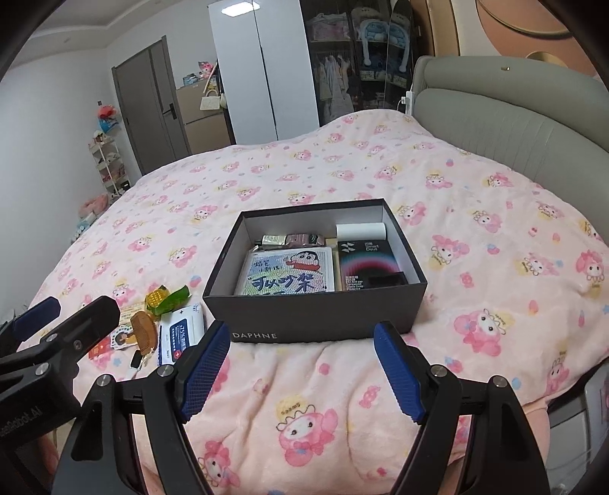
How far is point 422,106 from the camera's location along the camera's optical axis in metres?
0.98

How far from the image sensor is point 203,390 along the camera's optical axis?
0.255ft

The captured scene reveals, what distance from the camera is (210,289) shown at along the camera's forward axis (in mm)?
313

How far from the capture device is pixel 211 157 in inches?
42.90

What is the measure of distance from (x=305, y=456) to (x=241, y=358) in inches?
7.03

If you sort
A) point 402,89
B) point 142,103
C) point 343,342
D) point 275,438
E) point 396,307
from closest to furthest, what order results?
point 275,438
point 396,307
point 343,342
point 402,89
point 142,103

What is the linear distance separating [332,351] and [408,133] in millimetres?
984

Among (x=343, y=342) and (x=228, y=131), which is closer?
(x=343, y=342)

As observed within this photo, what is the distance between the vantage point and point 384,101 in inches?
64.72

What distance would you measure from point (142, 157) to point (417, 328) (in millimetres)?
3364

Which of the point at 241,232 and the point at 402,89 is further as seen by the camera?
the point at 402,89

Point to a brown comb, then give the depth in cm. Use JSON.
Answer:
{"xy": [144, 331], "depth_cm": 37.7}

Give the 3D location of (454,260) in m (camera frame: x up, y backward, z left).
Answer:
(0.001, -0.362, -0.280)

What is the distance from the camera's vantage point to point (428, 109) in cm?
93.1

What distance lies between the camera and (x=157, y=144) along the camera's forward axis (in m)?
2.26

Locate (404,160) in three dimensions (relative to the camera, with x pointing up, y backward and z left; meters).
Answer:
(0.328, -0.671, -0.342)

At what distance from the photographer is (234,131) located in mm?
1838

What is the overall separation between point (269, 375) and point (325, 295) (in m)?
0.14
